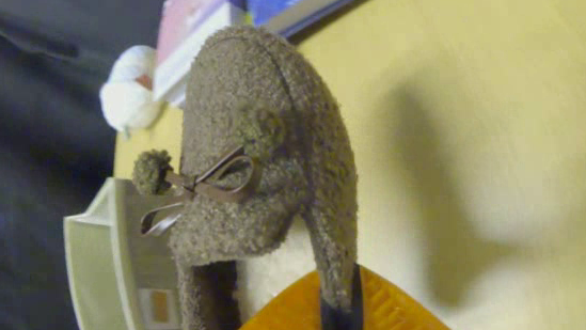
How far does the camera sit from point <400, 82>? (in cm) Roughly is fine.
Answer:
~31 centimeters
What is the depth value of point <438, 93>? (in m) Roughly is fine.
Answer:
~0.28 meters
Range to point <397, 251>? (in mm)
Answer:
~274 millimeters
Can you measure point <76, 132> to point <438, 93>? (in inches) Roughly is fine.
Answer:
~35 inches
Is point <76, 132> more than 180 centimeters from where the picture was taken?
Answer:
Nope
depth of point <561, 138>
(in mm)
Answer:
~205 millimeters
